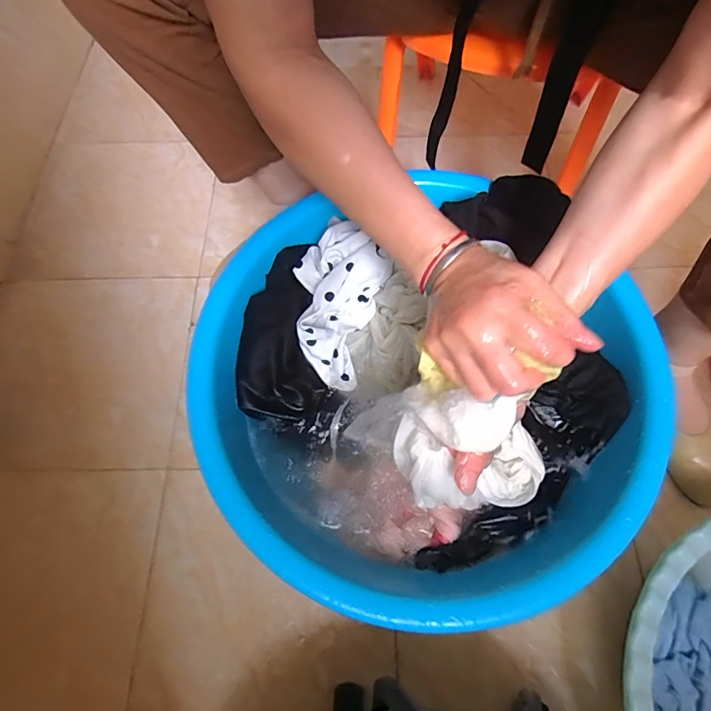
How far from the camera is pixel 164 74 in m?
0.395

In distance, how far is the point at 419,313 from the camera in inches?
19.01

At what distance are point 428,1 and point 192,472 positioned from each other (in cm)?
61.4

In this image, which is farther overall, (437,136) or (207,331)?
(437,136)

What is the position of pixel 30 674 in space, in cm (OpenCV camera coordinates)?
(-36.9, 36.2, 52.2)

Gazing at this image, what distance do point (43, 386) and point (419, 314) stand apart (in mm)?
565

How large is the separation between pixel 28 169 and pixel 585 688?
1.130 m

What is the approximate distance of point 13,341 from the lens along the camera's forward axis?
681 mm

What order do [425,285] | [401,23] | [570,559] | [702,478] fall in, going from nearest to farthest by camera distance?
[425,285] → [570,559] → [401,23] → [702,478]

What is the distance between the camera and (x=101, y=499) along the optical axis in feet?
1.938

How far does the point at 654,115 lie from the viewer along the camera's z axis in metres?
0.304

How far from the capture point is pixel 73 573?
1.832ft

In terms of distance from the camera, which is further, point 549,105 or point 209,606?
point 209,606

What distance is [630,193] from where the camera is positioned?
31.0 cm

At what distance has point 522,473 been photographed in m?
0.447

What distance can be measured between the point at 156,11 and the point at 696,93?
1.309 feet

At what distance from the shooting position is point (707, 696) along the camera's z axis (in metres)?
0.416

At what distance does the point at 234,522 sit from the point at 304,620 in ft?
0.680

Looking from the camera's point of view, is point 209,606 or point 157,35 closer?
point 157,35

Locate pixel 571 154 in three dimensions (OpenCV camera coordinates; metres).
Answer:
(0.309, -0.287, 0.603)

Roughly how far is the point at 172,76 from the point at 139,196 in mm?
451

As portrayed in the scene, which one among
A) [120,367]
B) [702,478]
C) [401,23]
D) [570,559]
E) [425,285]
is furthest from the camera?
[120,367]

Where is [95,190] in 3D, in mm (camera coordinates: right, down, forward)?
(-468, -297, 798)
